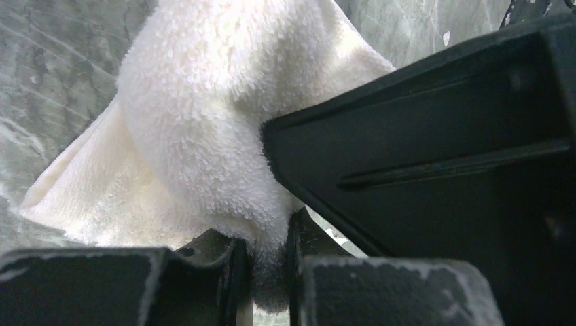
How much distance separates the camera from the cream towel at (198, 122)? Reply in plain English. Along the camera's viewing axis, the cream towel at (198, 122) is 88 millimetres out.
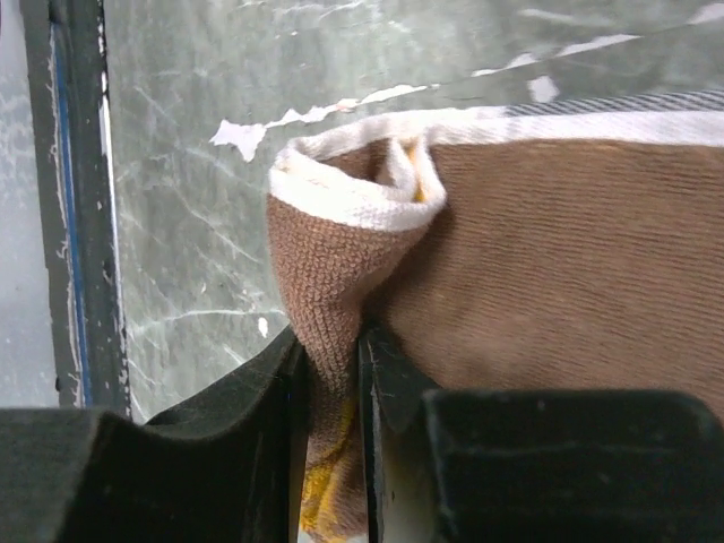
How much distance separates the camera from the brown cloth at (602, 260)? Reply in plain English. Along the camera's viewing axis, the brown cloth at (602, 260) is 108 millimetres out.
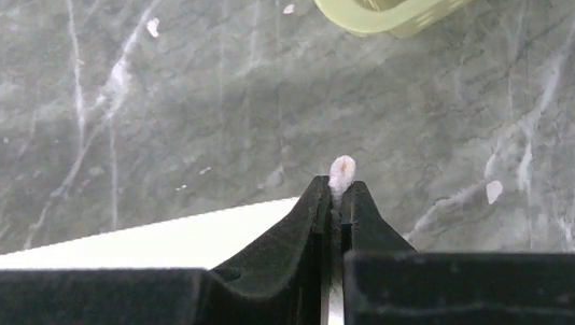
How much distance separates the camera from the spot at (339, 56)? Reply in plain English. Along the camera's viewing axis, the spot at (339, 56) is 227 millimetres out.
